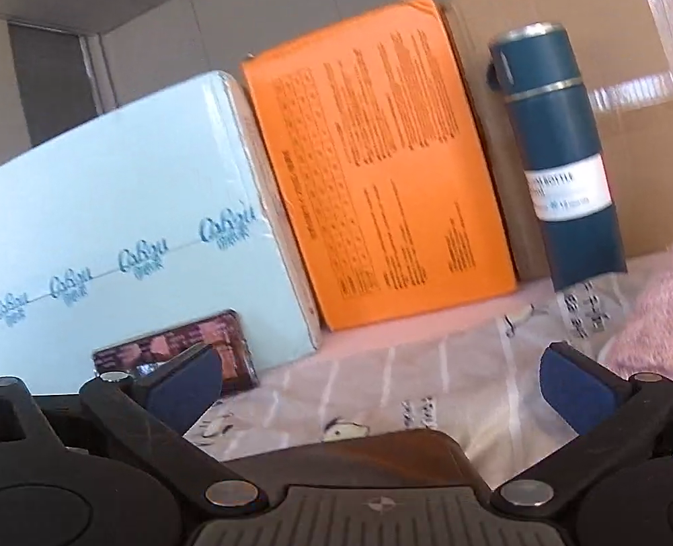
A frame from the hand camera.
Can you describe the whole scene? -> A pale blue box with blue lettering and an orange box with dark print stand on a light cloth with cartoon figures, with a dark blue flask to their right. A dark, flat pack with reddish pictures leans against the pale blue box, and brown cardboard is behind. Gripper fingers with blue pads show at the bottom, and something fuzzy and pink is at the right edge.
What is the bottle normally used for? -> It's for carrying drinks.
Which is the closer of the two, the dark blue steel bottle @ (563, 177) or the pale blue printed box @ (113, 244)? -> the dark blue steel bottle
For this image, determine the depth of the orange printed box @ (382, 184). Measure in centimetres. -> 45.2 cm
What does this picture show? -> A gripper's view of several boxes and a bottle standing on a patterned cloth.
How much distance separates the camera from the spot at (140, 463) (centimetres)? -> 7.0 cm
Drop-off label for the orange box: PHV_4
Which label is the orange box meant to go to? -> PHV_4
